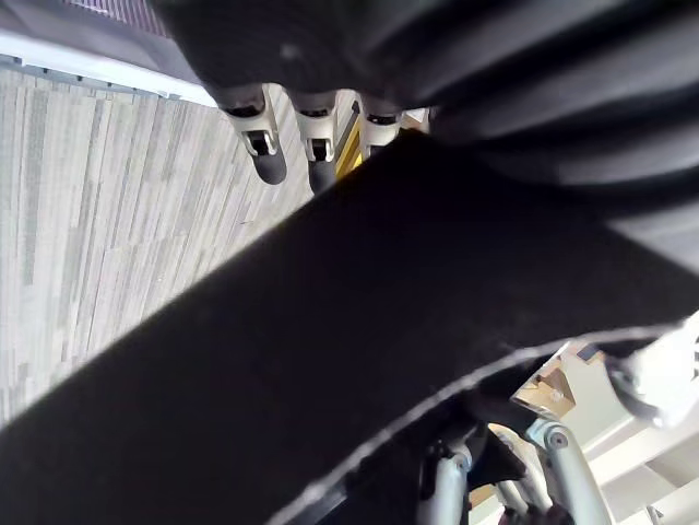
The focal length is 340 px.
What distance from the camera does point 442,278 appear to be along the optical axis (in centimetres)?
6.6

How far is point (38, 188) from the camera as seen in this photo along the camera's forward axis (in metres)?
0.818

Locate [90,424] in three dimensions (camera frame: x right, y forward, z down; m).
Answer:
(-0.048, 0.061, 0.025)

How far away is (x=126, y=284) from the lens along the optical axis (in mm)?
1263

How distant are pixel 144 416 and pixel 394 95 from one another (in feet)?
0.237

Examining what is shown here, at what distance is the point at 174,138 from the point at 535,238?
1.231 meters

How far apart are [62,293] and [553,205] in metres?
1.367

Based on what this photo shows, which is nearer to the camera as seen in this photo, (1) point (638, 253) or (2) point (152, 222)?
(1) point (638, 253)

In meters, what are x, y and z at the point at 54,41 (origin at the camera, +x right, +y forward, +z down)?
(-0.258, 0.285, -0.205)

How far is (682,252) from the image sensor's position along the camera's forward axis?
2.56 inches

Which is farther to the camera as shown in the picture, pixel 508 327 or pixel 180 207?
pixel 180 207

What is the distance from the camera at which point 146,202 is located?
111.4cm

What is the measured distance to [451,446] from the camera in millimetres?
159

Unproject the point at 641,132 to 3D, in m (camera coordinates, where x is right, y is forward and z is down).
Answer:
(0.041, 0.050, -0.022)

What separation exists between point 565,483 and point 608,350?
0.058 metres

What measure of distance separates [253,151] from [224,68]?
0.069 metres

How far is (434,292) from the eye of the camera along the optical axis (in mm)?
65

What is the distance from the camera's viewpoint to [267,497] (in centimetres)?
5.1

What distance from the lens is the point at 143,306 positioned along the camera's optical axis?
4.684 ft

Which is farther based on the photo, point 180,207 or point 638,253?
point 180,207

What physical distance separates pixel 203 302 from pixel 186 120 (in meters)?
1.208
